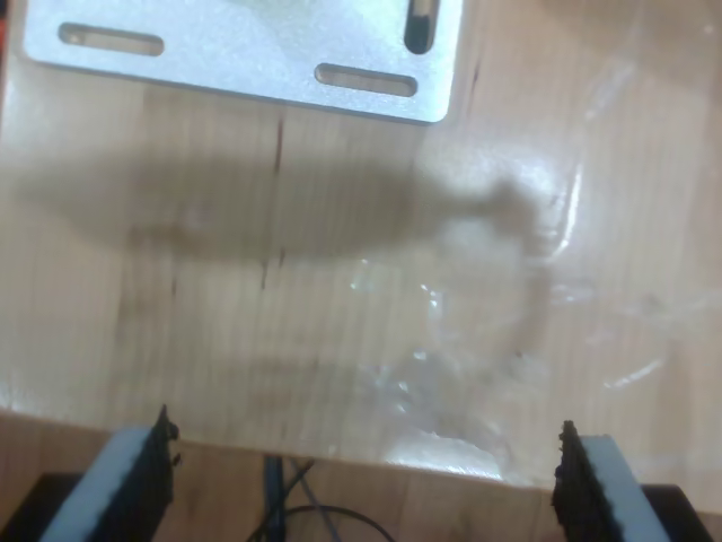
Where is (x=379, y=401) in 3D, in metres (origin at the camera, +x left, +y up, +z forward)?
(-0.003, -0.043, 0.224)

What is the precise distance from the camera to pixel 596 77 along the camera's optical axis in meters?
0.21

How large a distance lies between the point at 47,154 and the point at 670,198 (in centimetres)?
19.5

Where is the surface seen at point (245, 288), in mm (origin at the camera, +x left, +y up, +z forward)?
(39, -6, 219)

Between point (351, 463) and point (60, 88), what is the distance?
0.15 m

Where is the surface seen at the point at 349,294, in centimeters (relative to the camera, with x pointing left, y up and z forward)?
(0.6, -0.8, 22.0)

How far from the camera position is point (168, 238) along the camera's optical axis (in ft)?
0.71

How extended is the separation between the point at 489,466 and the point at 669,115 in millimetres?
126

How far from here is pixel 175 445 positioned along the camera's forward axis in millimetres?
224

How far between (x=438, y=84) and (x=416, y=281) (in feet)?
0.20

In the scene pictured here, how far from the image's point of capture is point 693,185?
0.22 meters

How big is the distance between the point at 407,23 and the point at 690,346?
0.14 meters

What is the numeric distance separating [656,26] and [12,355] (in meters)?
0.23

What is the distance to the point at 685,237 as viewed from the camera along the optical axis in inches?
8.70

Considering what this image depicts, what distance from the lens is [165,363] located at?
0.723ft

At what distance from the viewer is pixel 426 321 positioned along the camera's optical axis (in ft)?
0.73

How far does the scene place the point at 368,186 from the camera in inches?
8.52

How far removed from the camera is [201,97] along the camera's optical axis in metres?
0.21
